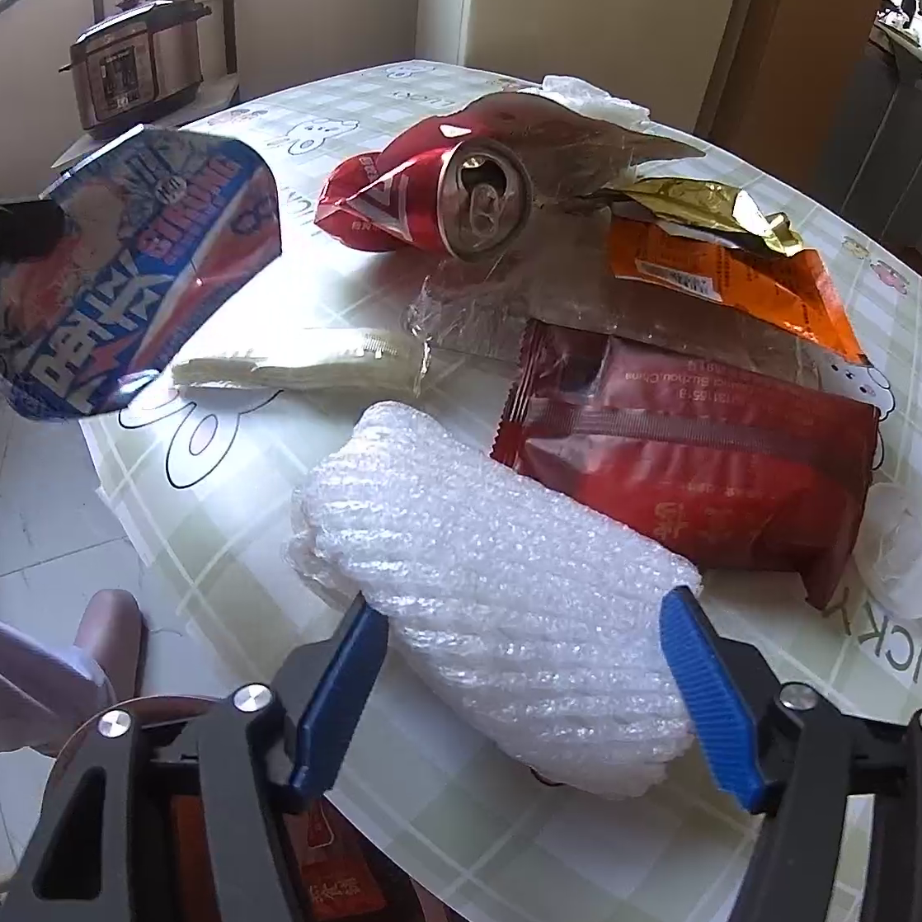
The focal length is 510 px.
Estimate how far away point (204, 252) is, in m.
0.131
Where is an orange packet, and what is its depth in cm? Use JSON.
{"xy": [731, 281], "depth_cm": 19.6}
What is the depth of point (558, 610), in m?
0.111
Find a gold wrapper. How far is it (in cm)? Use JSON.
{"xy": [698, 203], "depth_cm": 21.4}
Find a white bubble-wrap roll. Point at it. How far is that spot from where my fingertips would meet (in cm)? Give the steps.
Where the fingertips would meet: at (529, 611), depth: about 12.9 cm
White bubble-wrap roll: at (500, 586), depth: about 11.1 cm
Ahead = object depth - fingertip depth = 11.1 - 12.9 = -1.8 cm
Right of the fingertips: about -0.7 cm
Down from the fingertips: about -1.1 cm
Total distance = sqrt(ahead^2 + right^2 + down^2) = sqrt((-1.8)^2 + (-0.7)^2 + (-1.1)^2) = 2.2 cm
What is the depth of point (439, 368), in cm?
20.9
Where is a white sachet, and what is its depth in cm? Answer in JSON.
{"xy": [303, 368], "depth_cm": 18.7}
